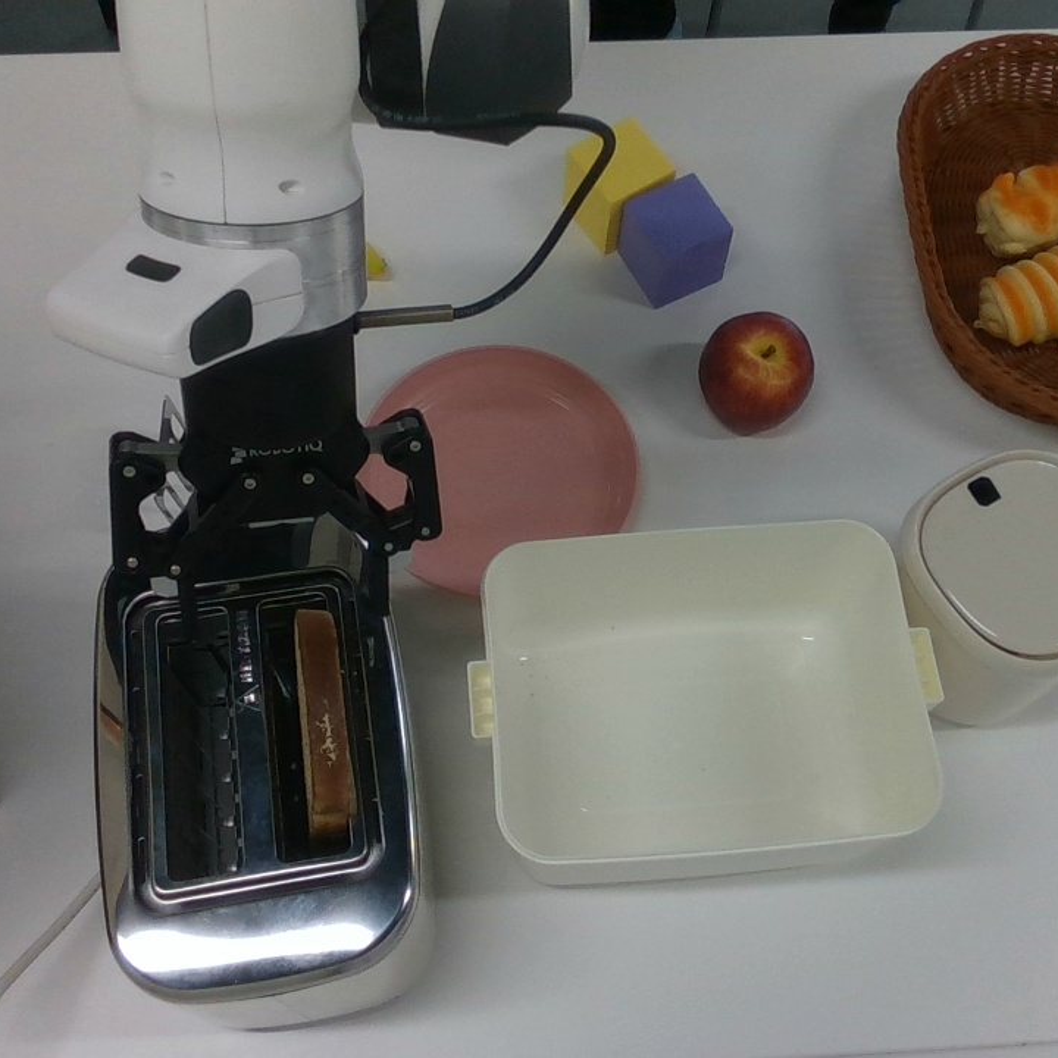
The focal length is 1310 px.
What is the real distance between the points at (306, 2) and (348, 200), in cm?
7.9
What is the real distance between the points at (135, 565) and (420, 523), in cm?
13.1
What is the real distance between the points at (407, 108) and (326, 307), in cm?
10.3
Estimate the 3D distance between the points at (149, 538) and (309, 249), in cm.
17.5
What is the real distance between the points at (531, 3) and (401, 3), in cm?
5.2
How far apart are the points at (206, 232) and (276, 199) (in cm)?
3.0
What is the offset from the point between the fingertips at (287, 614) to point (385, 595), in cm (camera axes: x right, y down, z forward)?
4.9, -1.0, -0.5
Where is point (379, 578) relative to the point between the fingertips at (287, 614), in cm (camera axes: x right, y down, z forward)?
4.7, -1.8, -1.0
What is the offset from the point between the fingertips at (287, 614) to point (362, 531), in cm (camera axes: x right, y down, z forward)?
4.2, -4.1, -3.5
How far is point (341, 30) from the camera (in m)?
0.476
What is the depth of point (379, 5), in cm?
52.5
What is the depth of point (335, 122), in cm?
49.4
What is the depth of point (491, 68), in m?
0.534
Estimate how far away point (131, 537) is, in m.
0.585
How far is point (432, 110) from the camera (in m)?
0.561
